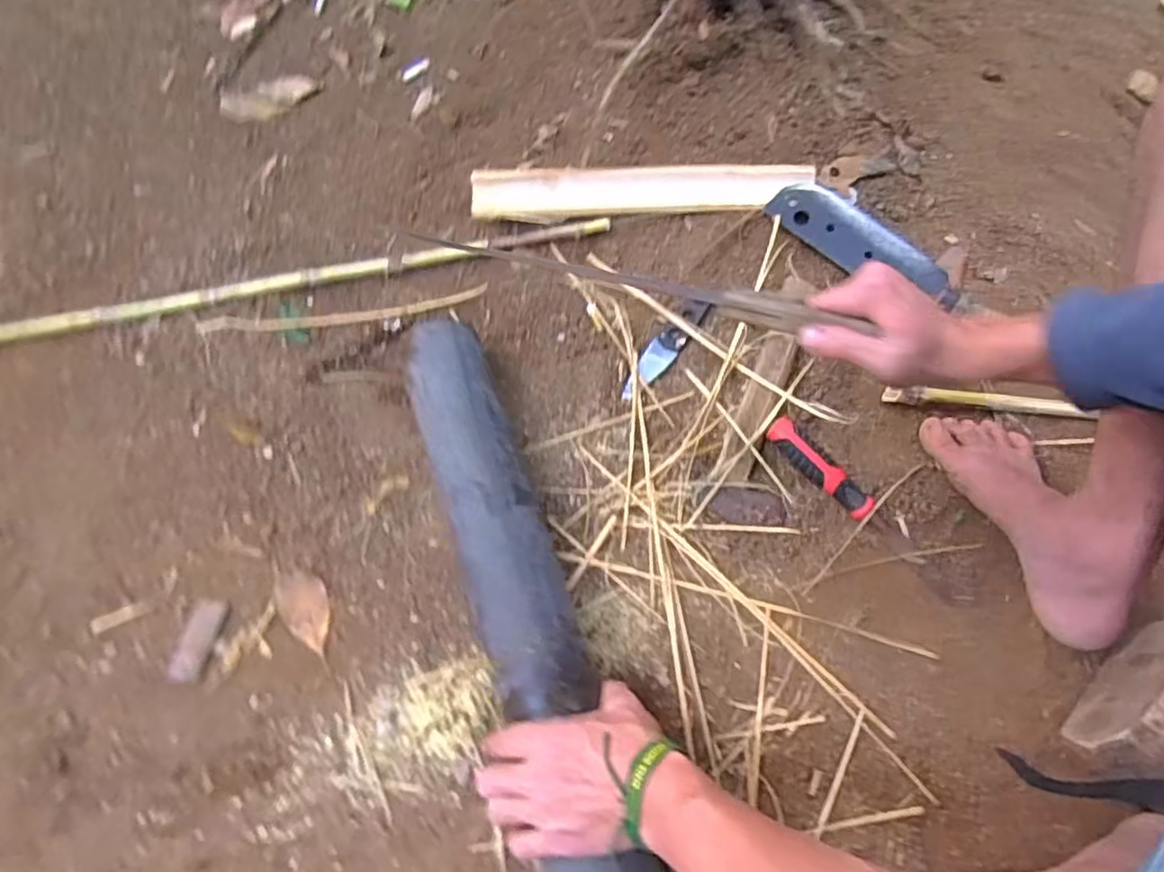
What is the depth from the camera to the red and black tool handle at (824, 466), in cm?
64.3
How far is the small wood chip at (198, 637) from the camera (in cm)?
58.2
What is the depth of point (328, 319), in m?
0.708
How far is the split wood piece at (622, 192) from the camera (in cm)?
75.6
